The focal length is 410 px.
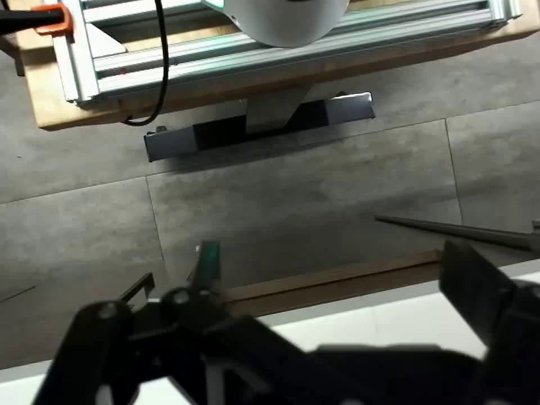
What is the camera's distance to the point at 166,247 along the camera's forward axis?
133.8 centimetres

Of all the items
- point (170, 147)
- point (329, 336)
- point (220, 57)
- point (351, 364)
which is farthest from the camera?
point (170, 147)

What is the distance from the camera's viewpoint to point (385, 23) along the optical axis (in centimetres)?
54.7

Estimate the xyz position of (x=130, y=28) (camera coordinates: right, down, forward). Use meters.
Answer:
(-0.181, -0.226, 0.530)

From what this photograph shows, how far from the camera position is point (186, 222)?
1.343m

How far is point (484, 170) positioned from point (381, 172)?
0.352 m

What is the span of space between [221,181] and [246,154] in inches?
4.71

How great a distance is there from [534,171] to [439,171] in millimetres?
331

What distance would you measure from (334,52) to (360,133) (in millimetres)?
868

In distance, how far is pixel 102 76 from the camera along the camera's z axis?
508mm

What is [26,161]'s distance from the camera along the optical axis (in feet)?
4.289

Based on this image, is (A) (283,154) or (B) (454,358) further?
(A) (283,154)

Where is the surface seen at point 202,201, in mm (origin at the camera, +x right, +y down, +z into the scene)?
(-222, -3, 1348)

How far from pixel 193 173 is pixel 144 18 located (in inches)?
33.08

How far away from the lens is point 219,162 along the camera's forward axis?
4.441 ft

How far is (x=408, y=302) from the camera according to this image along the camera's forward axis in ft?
1.325

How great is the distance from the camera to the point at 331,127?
4.529 ft

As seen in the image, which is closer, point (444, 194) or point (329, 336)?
point (329, 336)

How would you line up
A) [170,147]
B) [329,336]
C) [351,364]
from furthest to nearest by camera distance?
1. [170,147]
2. [329,336]
3. [351,364]

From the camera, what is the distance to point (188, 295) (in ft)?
0.381

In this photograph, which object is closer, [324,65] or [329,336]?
[329,336]

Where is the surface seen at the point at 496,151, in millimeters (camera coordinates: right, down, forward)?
(761, -173, 1424)

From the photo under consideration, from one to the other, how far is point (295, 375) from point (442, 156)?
1448mm
